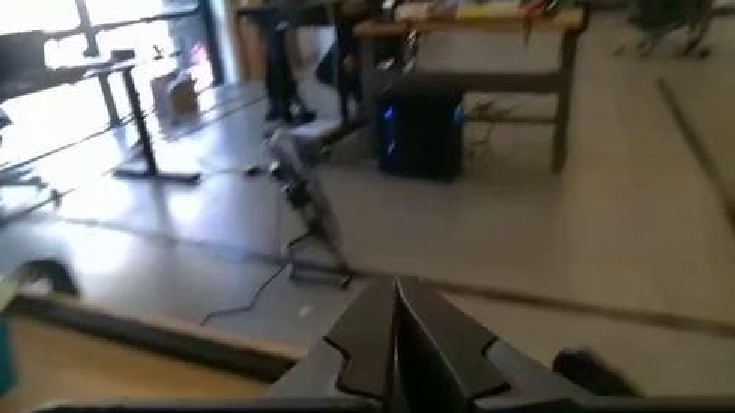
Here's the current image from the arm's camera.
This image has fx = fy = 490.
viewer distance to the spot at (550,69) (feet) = 9.2
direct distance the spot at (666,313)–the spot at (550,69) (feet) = 5.2
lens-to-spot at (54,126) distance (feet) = 11.5
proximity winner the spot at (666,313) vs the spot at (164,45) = spot at (666,313)
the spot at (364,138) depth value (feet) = 10.9
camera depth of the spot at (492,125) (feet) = 11.3
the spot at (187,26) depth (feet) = 15.5
